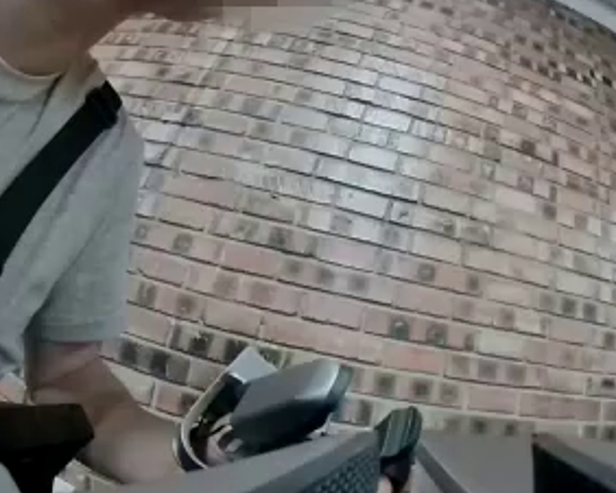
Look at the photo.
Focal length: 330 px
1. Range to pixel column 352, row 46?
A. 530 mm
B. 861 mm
B
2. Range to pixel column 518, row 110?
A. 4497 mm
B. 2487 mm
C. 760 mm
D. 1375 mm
C
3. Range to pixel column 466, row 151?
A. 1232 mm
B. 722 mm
B
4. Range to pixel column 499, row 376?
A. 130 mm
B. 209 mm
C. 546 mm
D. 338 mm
C
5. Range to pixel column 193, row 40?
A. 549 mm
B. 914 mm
B
